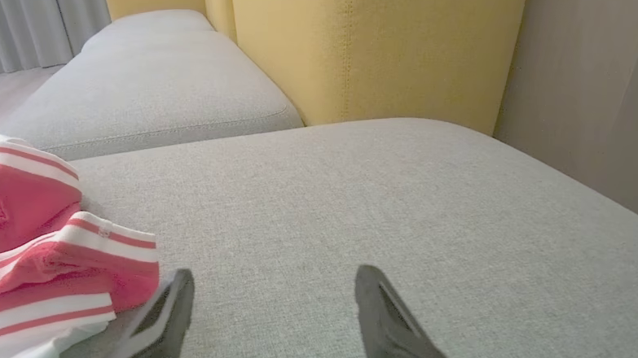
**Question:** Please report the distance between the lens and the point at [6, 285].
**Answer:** 0.170m

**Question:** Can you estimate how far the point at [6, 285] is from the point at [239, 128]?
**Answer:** 0.539m

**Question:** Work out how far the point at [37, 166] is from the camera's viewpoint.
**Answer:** 0.248m

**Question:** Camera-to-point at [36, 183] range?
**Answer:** 0.245m

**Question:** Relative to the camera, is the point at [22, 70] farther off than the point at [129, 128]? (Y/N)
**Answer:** Y

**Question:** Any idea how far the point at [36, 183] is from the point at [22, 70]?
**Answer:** 3.904m

